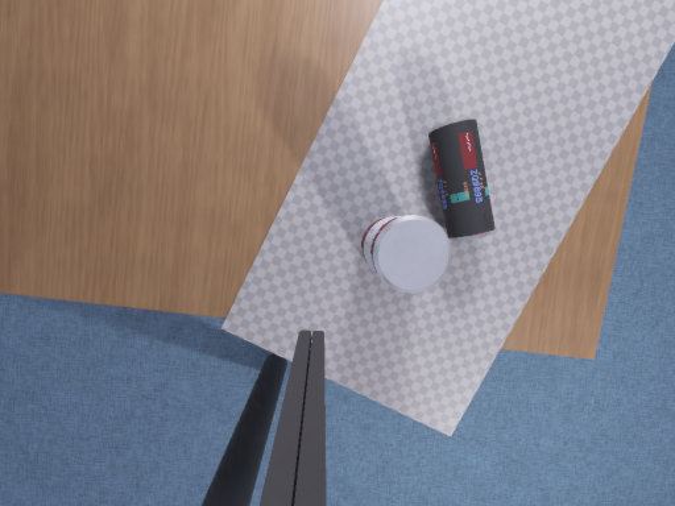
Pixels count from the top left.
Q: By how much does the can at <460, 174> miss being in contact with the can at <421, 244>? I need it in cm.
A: 3.0 centimeters
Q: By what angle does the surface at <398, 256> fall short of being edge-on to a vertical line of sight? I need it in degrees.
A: 90 degrees
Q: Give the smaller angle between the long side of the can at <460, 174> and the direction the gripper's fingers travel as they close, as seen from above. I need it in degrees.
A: 76 degrees
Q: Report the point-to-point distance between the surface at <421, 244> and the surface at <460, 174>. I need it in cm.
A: 11.1 centimeters
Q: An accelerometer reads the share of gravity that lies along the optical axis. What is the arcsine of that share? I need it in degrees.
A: 84 degrees
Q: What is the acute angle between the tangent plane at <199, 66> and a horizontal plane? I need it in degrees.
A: 0 degrees
